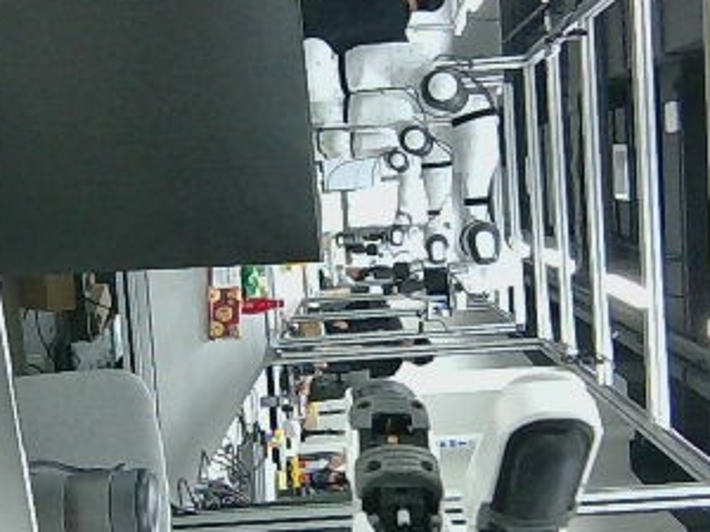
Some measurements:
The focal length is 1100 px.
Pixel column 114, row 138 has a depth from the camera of 26.4 in.
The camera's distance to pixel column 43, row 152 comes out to 26.8 in.
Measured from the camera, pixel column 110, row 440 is 50.6 in away.
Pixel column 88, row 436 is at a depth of 50.6 in.
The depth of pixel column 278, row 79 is 25.4 in.
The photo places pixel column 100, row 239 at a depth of 27.7 in.
